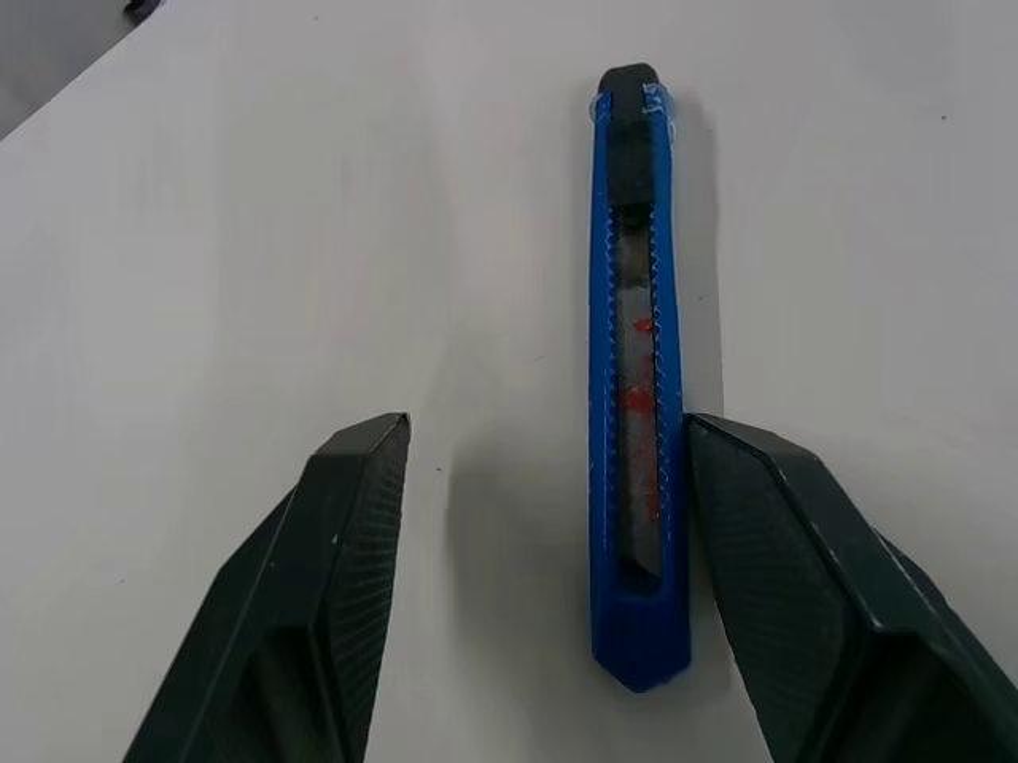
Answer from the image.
**Check whether the width of the blue cutter at pixel (x=638, y=460) is under 0.03m. True or false?**
True

